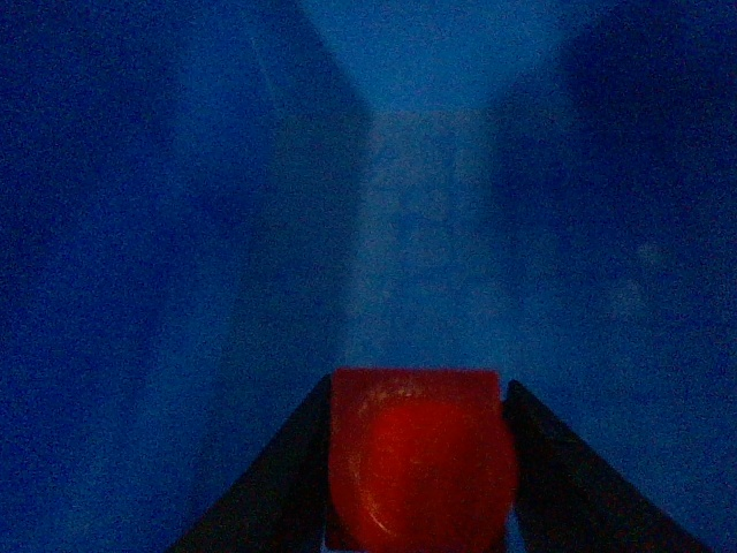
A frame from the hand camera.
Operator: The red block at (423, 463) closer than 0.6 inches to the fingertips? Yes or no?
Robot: no
